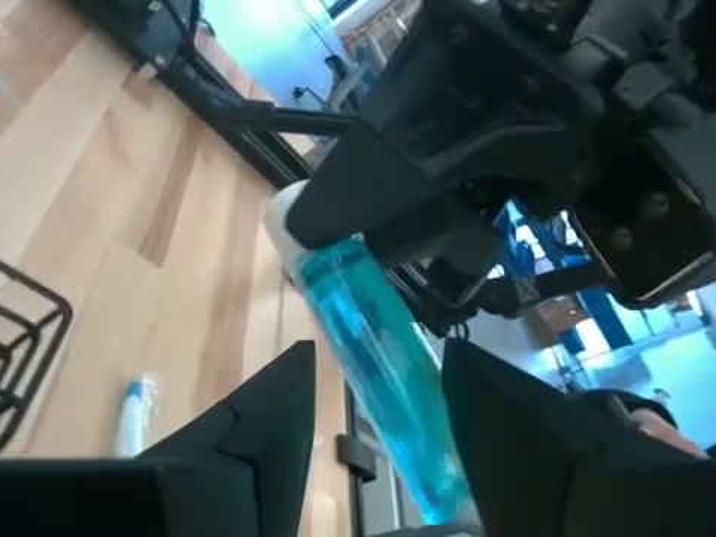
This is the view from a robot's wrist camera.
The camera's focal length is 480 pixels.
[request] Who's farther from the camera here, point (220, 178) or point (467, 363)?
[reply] point (220, 178)
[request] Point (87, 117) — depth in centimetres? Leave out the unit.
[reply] 36.3
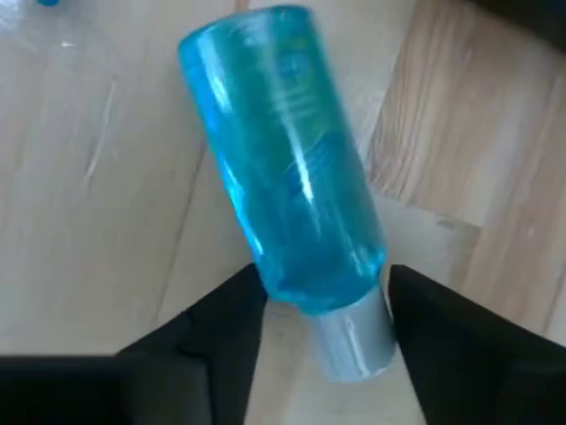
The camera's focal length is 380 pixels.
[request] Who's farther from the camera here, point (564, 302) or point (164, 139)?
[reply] point (564, 302)
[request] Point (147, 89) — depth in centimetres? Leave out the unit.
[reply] 9.6
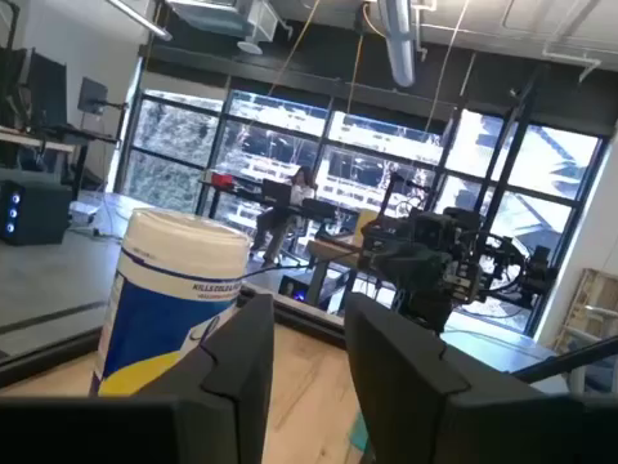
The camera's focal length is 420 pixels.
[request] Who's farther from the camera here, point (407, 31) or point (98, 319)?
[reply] point (407, 31)
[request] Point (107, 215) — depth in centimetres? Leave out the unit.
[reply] 457.2
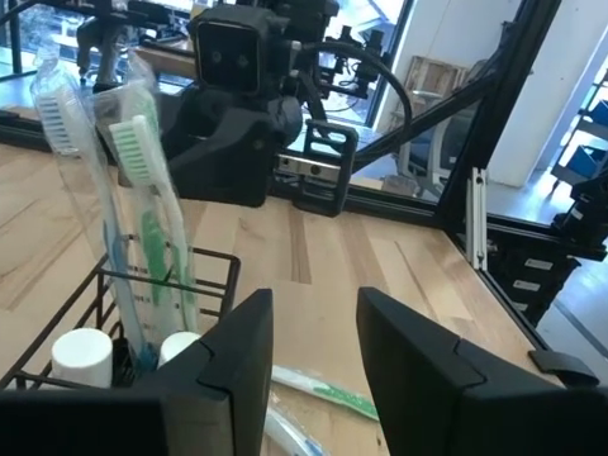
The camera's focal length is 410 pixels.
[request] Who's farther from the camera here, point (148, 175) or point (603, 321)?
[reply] point (603, 321)
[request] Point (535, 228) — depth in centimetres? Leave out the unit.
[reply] 69.6
